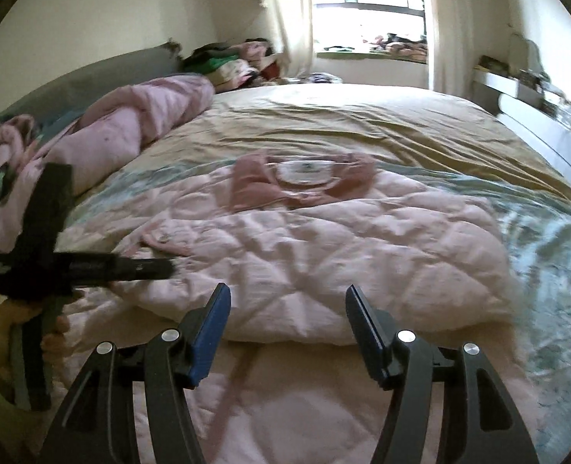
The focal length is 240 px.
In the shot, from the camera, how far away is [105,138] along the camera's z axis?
1.898 ft

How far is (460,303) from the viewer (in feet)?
0.453

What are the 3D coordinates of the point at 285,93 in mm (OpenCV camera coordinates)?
(-4, -750, 1139)

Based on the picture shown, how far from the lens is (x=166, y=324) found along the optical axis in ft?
0.655

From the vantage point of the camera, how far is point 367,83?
2074mm

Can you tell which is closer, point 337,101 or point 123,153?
point 123,153

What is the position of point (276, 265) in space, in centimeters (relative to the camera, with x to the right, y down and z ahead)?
(-0.8, 3.0, 20.7)

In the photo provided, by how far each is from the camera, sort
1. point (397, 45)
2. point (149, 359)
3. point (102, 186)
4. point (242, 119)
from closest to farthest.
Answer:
1. point (149, 359)
2. point (102, 186)
3. point (242, 119)
4. point (397, 45)

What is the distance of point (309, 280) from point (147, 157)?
76.0cm

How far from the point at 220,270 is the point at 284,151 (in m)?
0.376

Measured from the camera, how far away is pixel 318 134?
57.3 cm

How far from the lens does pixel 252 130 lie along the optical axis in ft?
2.221

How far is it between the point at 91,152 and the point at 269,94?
983mm

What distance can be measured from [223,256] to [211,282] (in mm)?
33

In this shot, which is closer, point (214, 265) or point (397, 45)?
point (214, 265)

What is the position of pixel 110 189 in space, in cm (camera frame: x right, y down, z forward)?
(-49.9, -12.0, 53.5)

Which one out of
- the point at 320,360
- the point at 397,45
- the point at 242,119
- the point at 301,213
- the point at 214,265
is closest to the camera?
the point at 320,360

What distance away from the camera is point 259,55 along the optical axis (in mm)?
1656

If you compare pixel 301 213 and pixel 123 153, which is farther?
pixel 123 153

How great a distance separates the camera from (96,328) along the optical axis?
0.627 feet

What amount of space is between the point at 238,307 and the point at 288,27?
8.484 feet

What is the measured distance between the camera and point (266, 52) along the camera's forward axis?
5.863ft
